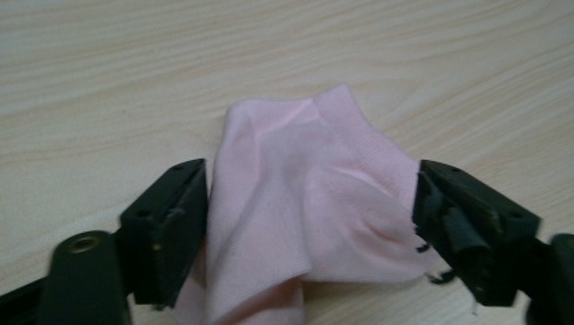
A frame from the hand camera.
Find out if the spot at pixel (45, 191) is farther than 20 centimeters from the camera Nope
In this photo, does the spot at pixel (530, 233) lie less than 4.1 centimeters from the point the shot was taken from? Nope
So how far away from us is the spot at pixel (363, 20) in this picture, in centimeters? 17.8 centimeters
